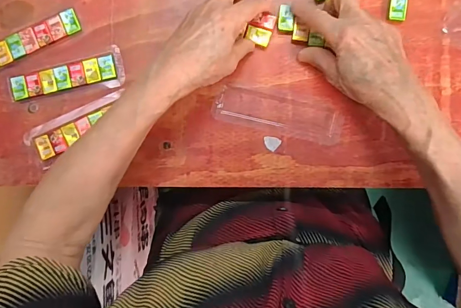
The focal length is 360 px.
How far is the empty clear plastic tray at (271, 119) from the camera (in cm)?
39.0
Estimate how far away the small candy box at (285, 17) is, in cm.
38.2
